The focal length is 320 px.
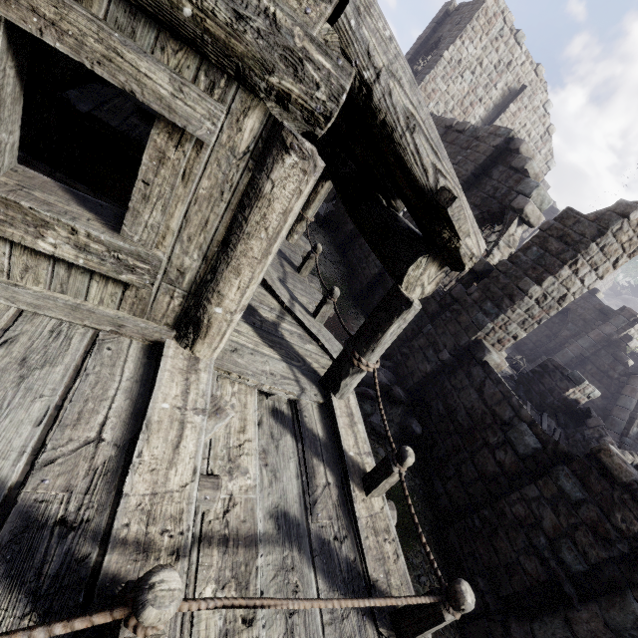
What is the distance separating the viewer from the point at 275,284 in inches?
213

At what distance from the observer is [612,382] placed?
56.4 ft

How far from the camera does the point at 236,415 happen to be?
130 inches

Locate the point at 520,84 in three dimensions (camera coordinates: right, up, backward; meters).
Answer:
(11.70, 13.60, -18.48)

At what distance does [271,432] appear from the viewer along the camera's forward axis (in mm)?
3484

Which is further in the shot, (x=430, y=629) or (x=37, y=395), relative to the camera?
(x=430, y=629)

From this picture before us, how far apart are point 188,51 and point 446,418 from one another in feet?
28.4

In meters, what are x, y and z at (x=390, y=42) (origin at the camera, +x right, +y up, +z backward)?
(0.46, 1.77, -2.04)

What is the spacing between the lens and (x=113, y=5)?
5.50 ft

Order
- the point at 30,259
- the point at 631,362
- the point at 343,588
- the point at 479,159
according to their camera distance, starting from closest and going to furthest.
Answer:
the point at 30,259 → the point at 343,588 → the point at 479,159 → the point at 631,362

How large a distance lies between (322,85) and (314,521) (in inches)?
137

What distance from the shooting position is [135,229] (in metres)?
2.30

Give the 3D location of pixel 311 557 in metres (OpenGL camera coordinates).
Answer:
(-0.06, -2.06, -2.75)

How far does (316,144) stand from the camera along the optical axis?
6.79 metres

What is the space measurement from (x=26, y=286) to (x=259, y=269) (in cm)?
176

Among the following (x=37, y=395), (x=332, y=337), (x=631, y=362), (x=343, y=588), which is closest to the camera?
(x=37, y=395)

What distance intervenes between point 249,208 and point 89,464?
204 centimetres

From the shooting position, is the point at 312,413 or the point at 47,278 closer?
the point at 47,278

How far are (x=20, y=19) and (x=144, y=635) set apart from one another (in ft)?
9.34

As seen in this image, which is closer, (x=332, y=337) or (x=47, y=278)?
(x=47, y=278)

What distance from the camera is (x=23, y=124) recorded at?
3697 mm

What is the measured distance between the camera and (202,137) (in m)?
1.98

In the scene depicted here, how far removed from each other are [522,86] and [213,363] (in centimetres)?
2443
